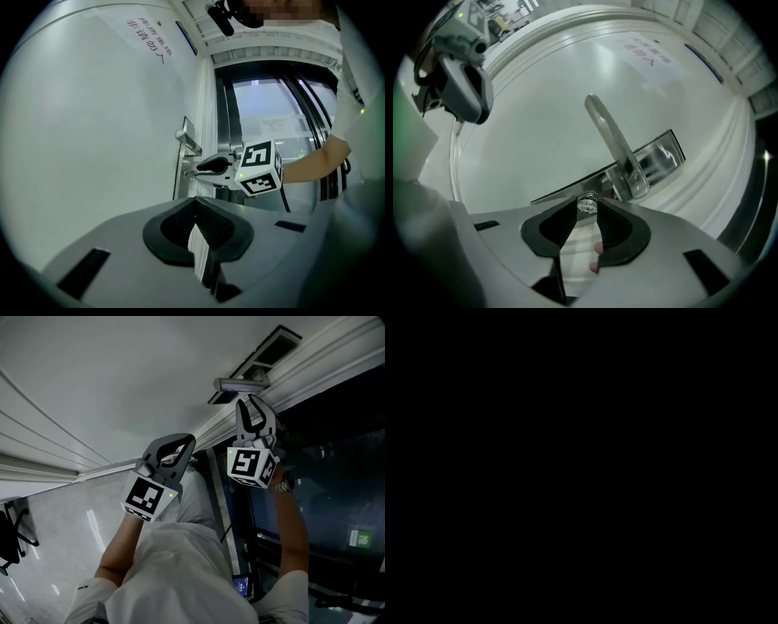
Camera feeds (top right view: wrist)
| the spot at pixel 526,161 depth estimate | 18 cm |
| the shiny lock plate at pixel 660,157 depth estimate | 14 cm |
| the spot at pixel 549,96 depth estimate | 19 cm |
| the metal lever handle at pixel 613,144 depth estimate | 10 cm |
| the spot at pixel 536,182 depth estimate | 18 cm |
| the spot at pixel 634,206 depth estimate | 8 cm |
